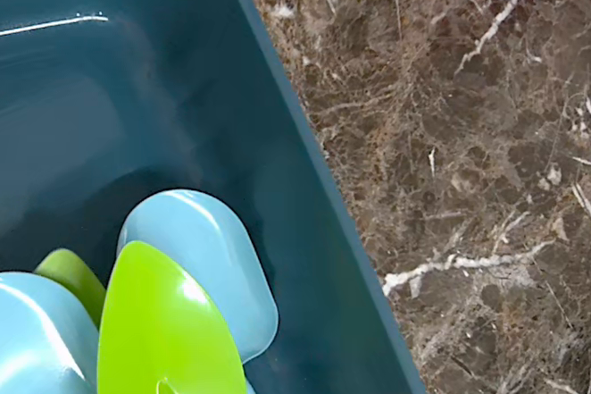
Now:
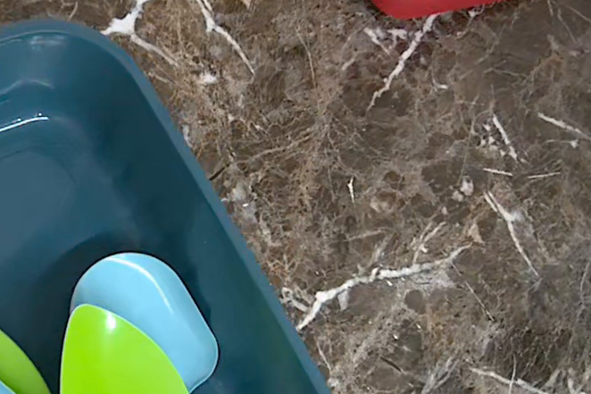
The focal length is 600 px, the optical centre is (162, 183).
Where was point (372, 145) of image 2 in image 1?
[458, 114]
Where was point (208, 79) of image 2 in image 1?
[284, 12]
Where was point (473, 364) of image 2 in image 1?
[548, 374]
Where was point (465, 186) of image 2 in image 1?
[553, 174]
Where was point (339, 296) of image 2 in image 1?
[411, 281]
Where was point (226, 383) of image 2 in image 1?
[284, 361]
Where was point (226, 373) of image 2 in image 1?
[285, 350]
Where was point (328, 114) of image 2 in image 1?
[412, 72]
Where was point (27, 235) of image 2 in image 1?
[65, 166]
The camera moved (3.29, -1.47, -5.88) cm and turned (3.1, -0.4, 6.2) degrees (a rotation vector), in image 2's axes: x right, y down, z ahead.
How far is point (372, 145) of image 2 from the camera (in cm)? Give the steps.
In image 1: (458, 114)
Lens distortion: small
Corrected for the turn = (458, 114) rotated by (-3.1, 0.4, -6.2) degrees = (454, 115)
Parallax in x = 454 − 372 = 82 px
Pixels from centre = 454 − 162 = 292 px
Depth = (focal length × move right − pixels from centre × move ahead) / parallax = (600 × 3.29 − 292 × (-5.88)) / 82 = (1974 − (-1716.96)) / 82 = 3690.96 / 82 = 45.0 cm
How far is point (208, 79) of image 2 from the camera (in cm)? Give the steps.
In image 1: (284, 12)
Lens distortion: small, but non-square pixels can throw off triangulation
Depth ≈ 42.2 cm
